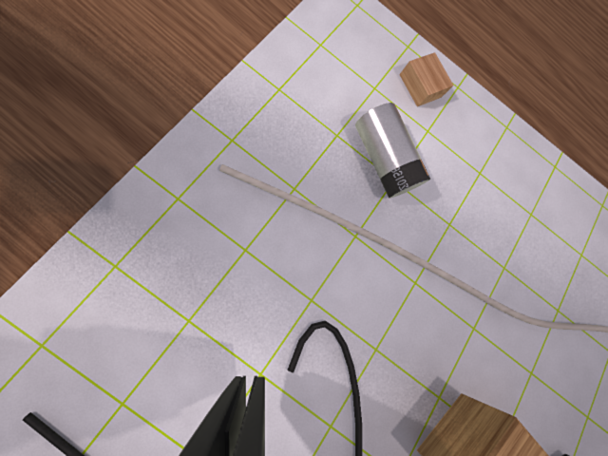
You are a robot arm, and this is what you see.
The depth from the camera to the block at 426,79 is 210mm.
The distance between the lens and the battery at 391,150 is 182mm.
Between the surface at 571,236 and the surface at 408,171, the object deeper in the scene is the surface at 571,236.
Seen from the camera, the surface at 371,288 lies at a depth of 189mm.
